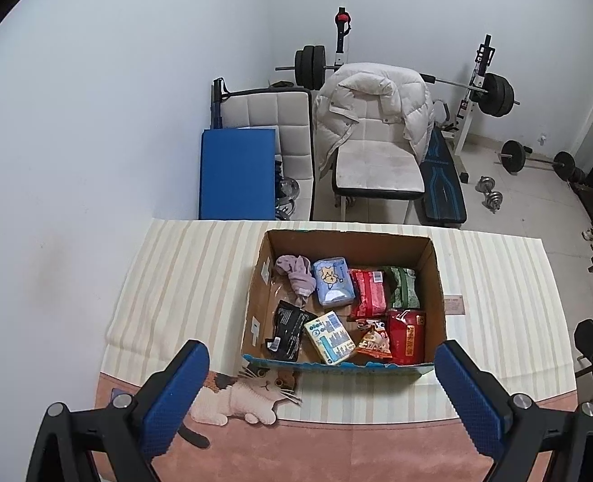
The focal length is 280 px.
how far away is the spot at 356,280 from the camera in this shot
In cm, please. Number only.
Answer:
55.3
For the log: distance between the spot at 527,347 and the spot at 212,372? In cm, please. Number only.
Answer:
70.5
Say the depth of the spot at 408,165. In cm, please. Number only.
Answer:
125.8
